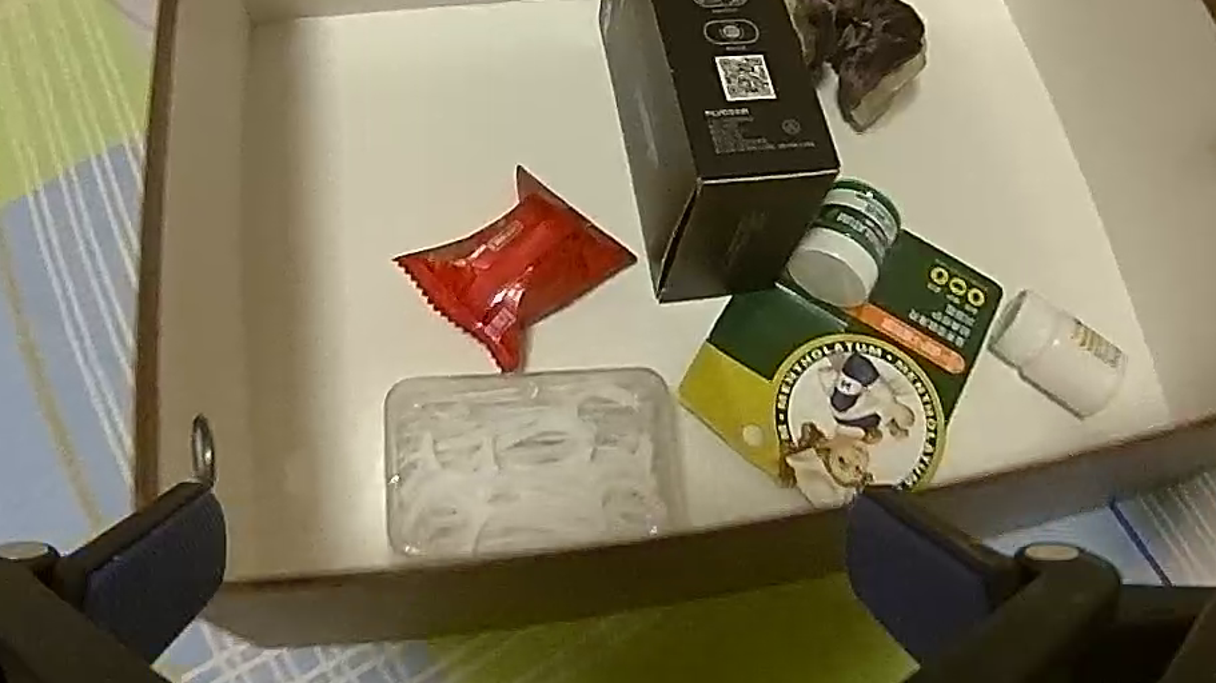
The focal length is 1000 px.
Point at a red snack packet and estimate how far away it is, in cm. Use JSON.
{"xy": [510, 267], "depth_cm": 30.9}
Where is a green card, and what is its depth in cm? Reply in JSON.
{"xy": [850, 367], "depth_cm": 32.4}
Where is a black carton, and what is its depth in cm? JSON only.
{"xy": [710, 100], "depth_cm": 27.7}
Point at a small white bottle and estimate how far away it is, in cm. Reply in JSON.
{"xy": [1064, 347], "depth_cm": 30.5}
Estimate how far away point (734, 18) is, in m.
0.29
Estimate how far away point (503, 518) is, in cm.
27.1
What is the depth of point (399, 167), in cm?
35.3
